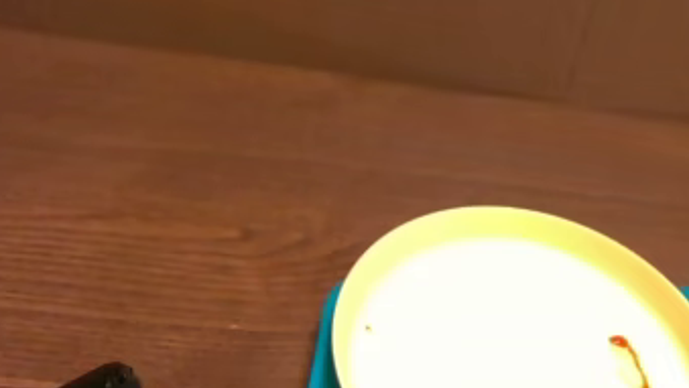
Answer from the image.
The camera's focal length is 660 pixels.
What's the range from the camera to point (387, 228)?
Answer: Roughly 42.1 cm.
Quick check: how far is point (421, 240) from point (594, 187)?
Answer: I'd say 20.2 cm.
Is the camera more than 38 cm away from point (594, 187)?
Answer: yes
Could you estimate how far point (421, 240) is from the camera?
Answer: About 35.3 cm.
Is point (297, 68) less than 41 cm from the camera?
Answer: no
